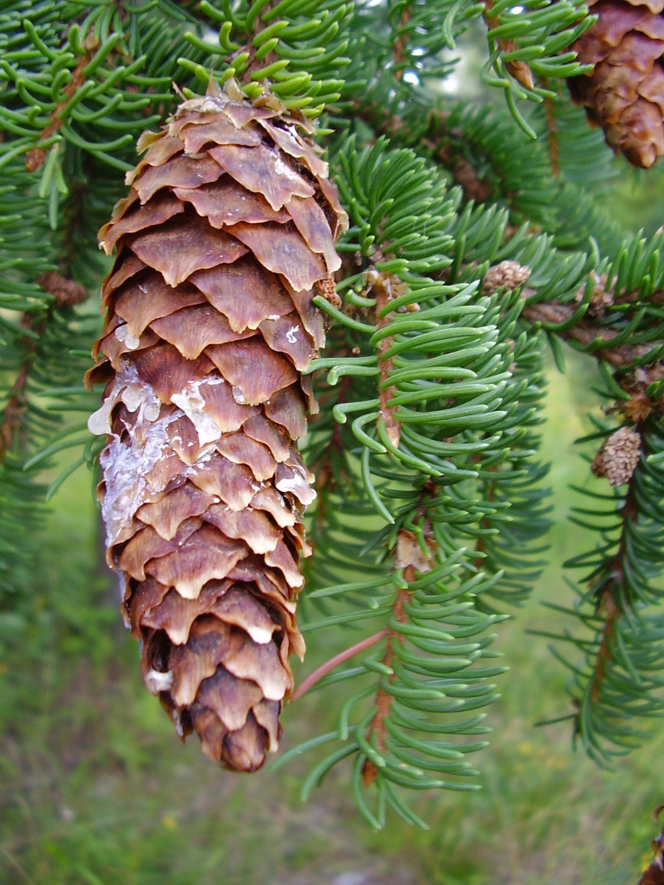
1. Which object, the hanging spruce cone at pixel 215,408 or the small brown bud at pixel 618,456, has more distance to the camera? Answer in a sentence.
I'd go with the small brown bud.
2. depth from camera for the surface at 402,202
Answer in a sentence.
It's about 16 cm away.
3. Camera-to-surface at 617,463 range? Answer in a sentence.
The surface at 617,463 sits about 17 cm away.
4. Is the brown stem at pixel 609,597 less than 9.3 cm out from the lens? Yes or no?
no
